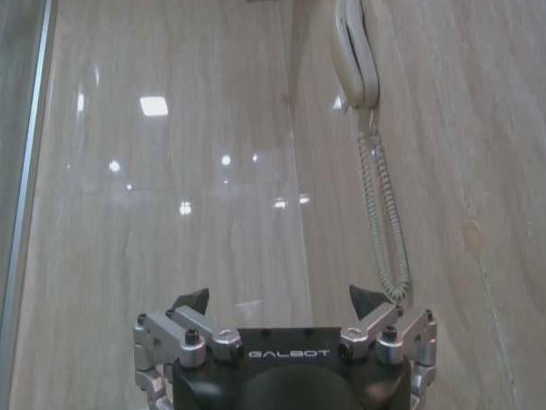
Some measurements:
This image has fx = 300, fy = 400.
### From the camera's point of view, is the surface at (45, 151) more than 200 centimetres away? Write 1 for yes and 0 for no.
0

### distance from camera to the surface at (112, 232) (cm)? A rough figure will do. Spell it out.
eighty centimetres

### Checking: how far is the surface at (132, 247) from my camera right now (cm)? A rough figure will do. Spell it out.
eighty centimetres

### Please compute the straight-line distance between the surface at (287, 345) and the surface at (184, 55). Report lengths in cm. A rough figure will do. Spell it out.
ninety-eight centimetres

### What's the camera's distance to the surface at (103, 55) (cm)? A rough figure will do. Spell it out.
ninety-three centimetres

### I need to know which is nearer the camera, the surface at (184, 55) or the surface at (96, 317).
the surface at (96, 317)

